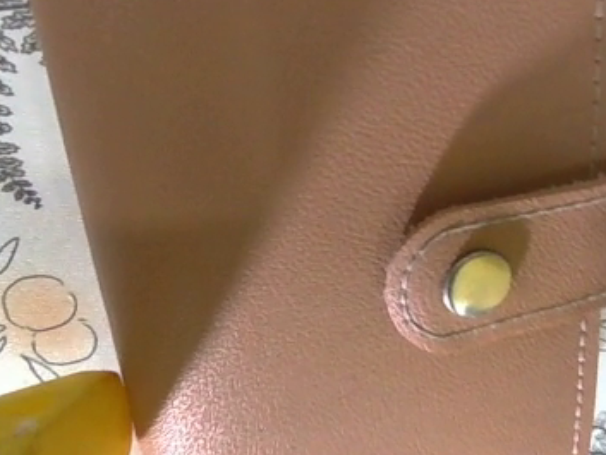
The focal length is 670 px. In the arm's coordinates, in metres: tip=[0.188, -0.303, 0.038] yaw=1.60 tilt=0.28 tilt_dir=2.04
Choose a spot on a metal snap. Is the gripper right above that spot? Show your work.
Metal snap: at (476, 284)
Spot straight below the gripper: (379, 386)
Error right in the image ≈ 0.013 m
Error up in the image ≈ 0.018 m
Image right, in the arm's axes = (cos(yaw), sin(yaw)) = (cos(1.60), sin(1.60)) = (-0.029, 1.000)
Image up, in the arm's axes = (-sin(yaw), cos(yaw)) = (-1.000, -0.029)
Move = error right × image right + error up × image up = 0.013 × (-0.029, 1.000) + 0.018 × (-1.000, -0.029) = (-0.018, 0.012) m
Goal = tip + move = (0.188, -0.303) + (-0.018, 0.012) = (0.170, -0.291) m
Distance to move = √((-0.018)² + 0.012²) = 0.022 m
Lined up (within 0.02 m)? 0.022 ≥ 0.02, so no
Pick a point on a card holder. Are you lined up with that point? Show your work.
Card holder: at (332, 188)
Spot straight below the gripper: (379, 386)
Error right in the image ≈ -0.005 m
Error up in the image ≈ 0.032 m
Image right, in the arm's axes = (cos(yaw), sin(yaw)) = (cos(1.60), sin(1.60)) = (-0.029, 1.000)
Image up, in the arm's axes = (-sin(yaw), cos(yaw)) = (-1.000, -0.029)
Move = error right × image right + error up × image up = -0.005 × (-0.029, 1.000) + 0.032 × (-1.000, -0.029) = (-0.032, -0.006) m
Goal = tip + move = (0.188, -0.303) + (-0.032, -0.006) = (0.156, -0.309) m
Distance to move = √((-0.032)² + (-0.006)²) = 0.033 m
Lined up (within 0.02 m)? 0.033 ≥ 0.02, so no
